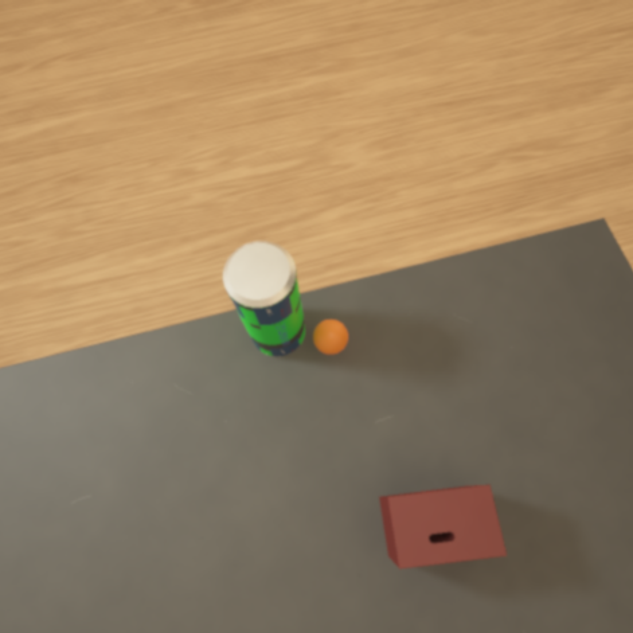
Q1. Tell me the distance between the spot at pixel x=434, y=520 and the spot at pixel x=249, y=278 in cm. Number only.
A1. 21.7

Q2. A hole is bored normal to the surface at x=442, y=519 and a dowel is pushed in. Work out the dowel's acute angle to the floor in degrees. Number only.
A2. 90

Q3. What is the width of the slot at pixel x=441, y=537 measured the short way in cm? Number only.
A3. 0.6

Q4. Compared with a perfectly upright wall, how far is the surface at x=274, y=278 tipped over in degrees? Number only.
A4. 90

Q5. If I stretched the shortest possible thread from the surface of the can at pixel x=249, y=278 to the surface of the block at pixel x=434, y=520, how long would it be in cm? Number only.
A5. 15.0

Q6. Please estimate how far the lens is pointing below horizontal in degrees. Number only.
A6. 69

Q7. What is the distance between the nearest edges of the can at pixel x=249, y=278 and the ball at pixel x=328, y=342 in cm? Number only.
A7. 1.0

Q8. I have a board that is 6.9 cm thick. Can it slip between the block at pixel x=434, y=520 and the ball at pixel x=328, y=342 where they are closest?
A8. yes

